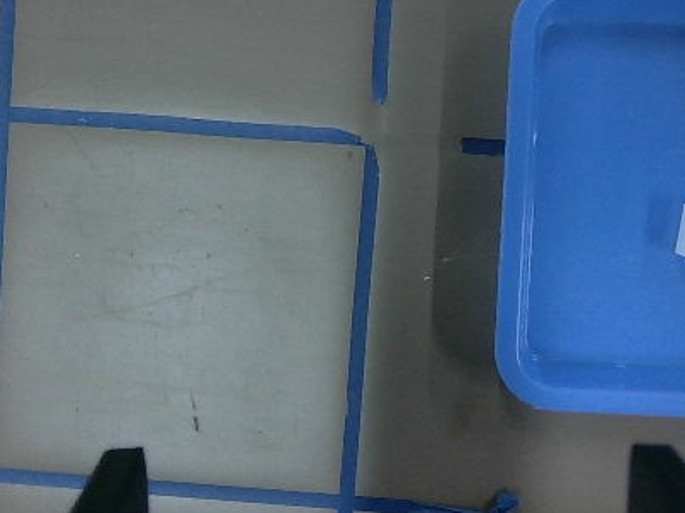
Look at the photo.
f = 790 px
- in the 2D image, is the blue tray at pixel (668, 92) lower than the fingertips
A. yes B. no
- B
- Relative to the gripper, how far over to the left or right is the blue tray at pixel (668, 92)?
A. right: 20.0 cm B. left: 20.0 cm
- A
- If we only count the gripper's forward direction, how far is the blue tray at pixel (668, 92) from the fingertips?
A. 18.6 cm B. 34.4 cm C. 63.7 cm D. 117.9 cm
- B
